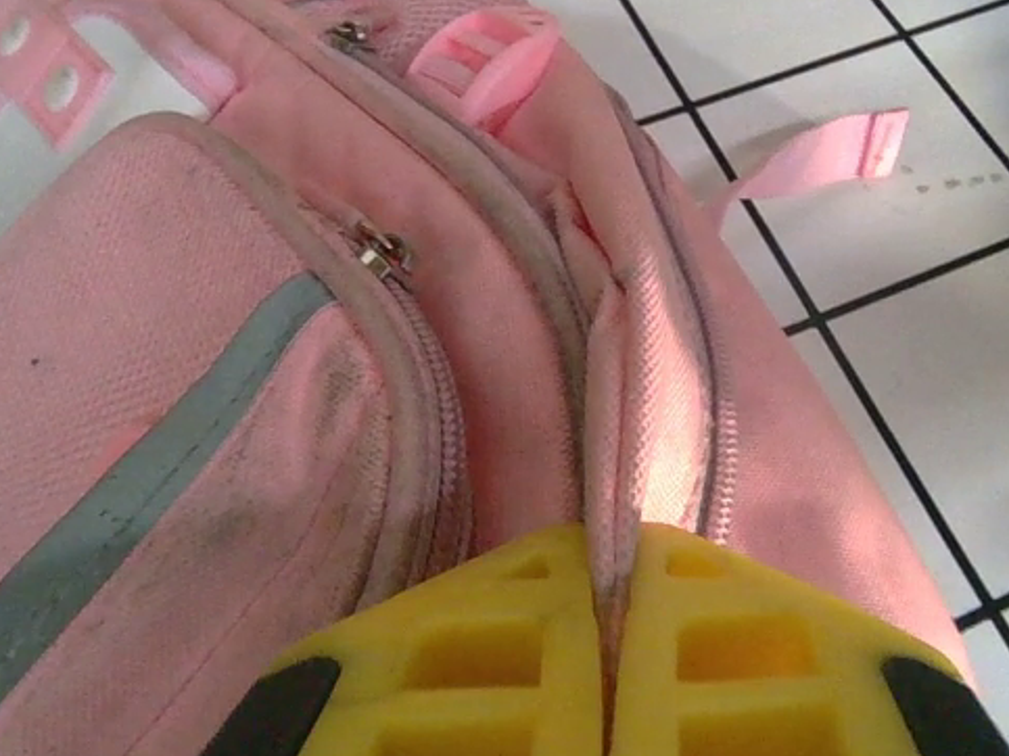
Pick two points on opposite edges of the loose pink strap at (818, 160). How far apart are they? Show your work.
Actual size ≈ 6.8 cm
Endpoints: (735, 186), (903, 135)
Size in pixels = √((903 - 735)² + (186 - 135)²) = 176 px
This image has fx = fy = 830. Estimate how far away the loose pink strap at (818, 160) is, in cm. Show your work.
Depth = focal length × actual size / size in pixels = 830 × 6.8 / 176 = 32.1 cm
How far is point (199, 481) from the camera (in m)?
0.14
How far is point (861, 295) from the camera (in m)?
0.29
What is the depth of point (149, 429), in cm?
14.6
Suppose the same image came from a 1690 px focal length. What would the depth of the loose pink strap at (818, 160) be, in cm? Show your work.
Depth = focal length × actual size / size in pixels = 1690 × 6.8 / 176 = 65.3 cm
